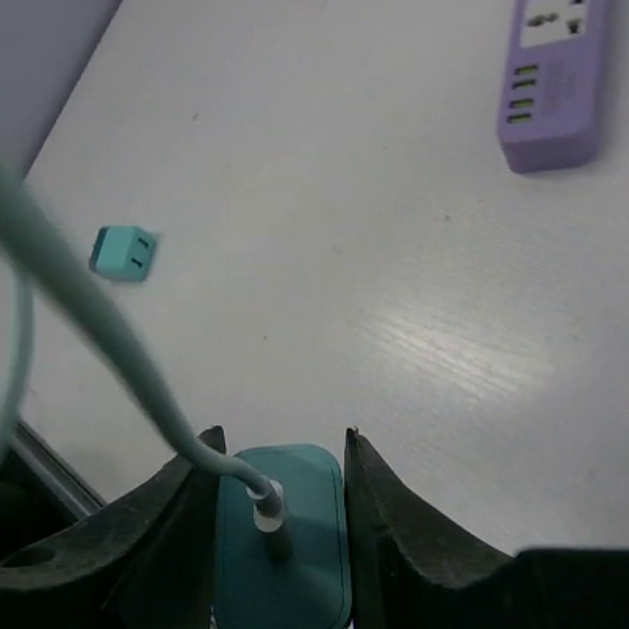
With col = int(2 * x / width), which index would the purple rectangular power strip get, column 1 or column 0?
A. column 0 B. column 1
B
Scanning the photo from top to bottom, do you reach the purple rectangular power strip after the teal charger block @ (122, 257)?
A. no B. yes
A
Sorting detections by x descending, would the purple rectangular power strip come after or before an object sitting exactly at the image centre?
A. after B. before
B
Suppose the wrist-camera picture is spun 180 degrees. Of the purple rectangular power strip or the teal charger block @ (122, 257), which ends up closer to the image's bottom?
A. the teal charger block B. the purple rectangular power strip
B
For someone facing the lens head-on, which arm, right or left, would have to reach across their body to touch the teal charger block @ (122, 257)?
A. left B. right
A
